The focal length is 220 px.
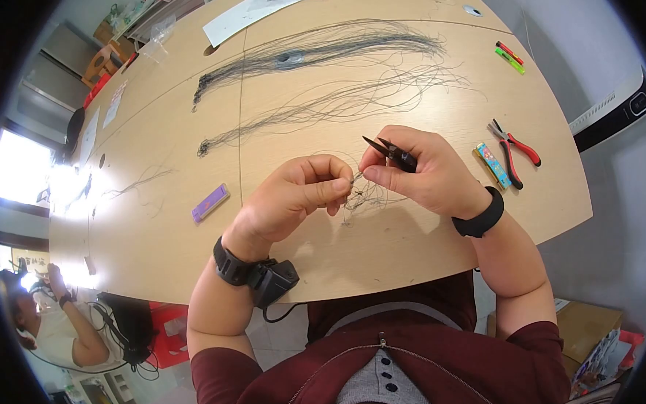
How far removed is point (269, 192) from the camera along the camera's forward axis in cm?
19.6

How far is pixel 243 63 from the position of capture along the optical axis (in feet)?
1.209

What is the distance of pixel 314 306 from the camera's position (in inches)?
19.02

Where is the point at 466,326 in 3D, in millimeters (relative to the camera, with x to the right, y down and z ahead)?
(315, 277, 364)

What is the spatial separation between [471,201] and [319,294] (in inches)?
8.54

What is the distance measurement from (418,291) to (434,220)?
0.180 meters

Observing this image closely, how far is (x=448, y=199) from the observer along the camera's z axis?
0.170 metres

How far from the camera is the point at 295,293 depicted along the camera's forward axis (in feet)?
0.930

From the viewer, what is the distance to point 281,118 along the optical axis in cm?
33.0

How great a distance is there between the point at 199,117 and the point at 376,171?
14.22 inches

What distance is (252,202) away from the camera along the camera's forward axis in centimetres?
20.0

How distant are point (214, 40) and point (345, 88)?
1.295 ft

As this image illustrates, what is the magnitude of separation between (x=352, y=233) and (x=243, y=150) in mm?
208

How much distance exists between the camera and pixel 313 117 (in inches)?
12.77

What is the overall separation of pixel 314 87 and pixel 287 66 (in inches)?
3.15

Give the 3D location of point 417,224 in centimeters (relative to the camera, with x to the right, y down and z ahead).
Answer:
(12.5, 3.0, 27.7)

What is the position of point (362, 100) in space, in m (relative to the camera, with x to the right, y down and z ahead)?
(0.060, -0.158, 0.318)

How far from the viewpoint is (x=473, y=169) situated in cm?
27.7
